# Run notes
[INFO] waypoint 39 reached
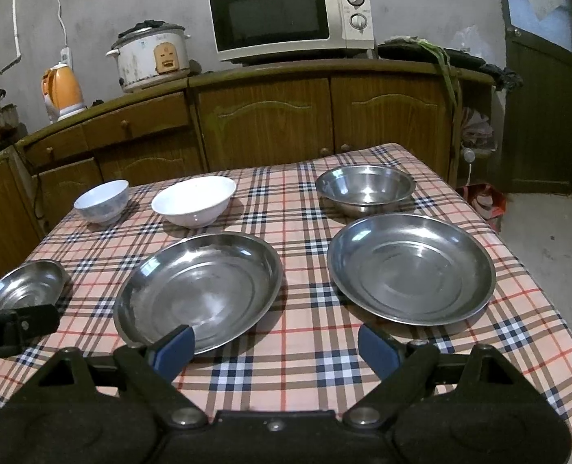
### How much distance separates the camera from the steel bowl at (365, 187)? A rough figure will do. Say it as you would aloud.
Fifty-three centimetres

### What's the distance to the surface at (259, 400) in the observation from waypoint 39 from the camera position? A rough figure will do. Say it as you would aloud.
Twenty-three centimetres

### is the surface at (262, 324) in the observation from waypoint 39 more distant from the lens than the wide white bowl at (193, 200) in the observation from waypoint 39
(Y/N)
N

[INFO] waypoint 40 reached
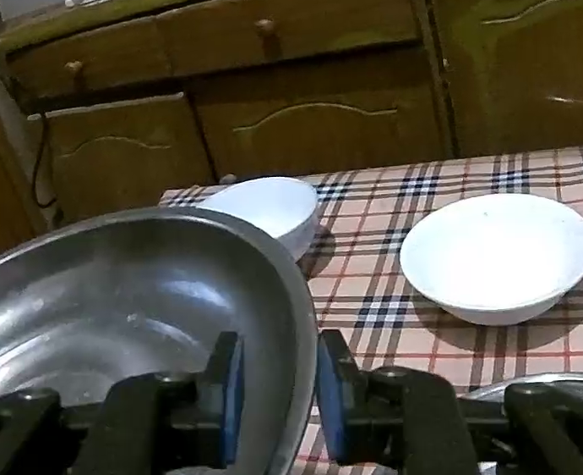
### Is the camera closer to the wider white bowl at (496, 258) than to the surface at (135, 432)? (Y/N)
N

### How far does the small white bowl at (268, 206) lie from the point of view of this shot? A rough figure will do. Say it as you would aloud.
Sixty-two centimetres

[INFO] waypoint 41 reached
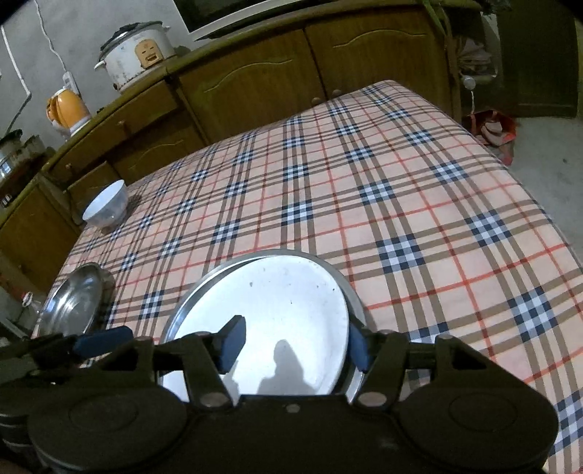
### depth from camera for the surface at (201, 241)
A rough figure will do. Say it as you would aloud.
Thirty-seven centimetres

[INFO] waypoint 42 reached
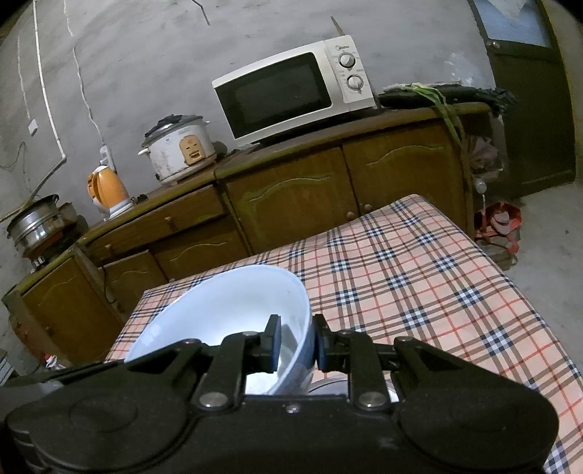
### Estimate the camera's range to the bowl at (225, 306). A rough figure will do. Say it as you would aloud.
Eighteen centimetres

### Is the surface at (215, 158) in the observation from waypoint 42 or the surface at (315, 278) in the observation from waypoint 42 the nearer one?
The surface at (315, 278) in the observation from waypoint 42

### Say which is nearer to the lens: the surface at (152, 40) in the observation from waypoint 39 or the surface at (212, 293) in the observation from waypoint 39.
The surface at (212, 293) in the observation from waypoint 39

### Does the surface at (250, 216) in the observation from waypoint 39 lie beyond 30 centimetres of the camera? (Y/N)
Y

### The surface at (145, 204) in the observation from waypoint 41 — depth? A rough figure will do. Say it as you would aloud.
Fifty-three centimetres

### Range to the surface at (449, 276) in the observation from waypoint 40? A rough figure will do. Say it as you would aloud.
Fifty centimetres

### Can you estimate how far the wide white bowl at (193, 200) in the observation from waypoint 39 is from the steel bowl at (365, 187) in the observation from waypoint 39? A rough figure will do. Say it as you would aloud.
Thirty-two centimetres

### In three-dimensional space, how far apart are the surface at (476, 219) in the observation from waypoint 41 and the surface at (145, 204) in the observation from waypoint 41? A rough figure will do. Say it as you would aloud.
Sixty centimetres

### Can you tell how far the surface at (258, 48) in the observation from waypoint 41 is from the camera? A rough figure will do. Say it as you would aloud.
Fifty-five centimetres

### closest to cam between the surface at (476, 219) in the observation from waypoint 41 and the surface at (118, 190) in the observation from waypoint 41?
The surface at (476, 219) in the observation from waypoint 41

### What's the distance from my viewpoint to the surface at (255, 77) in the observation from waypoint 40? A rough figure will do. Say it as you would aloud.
Eighty-nine centimetres

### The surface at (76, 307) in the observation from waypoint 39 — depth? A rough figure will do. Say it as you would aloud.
Thirty-six centimetres

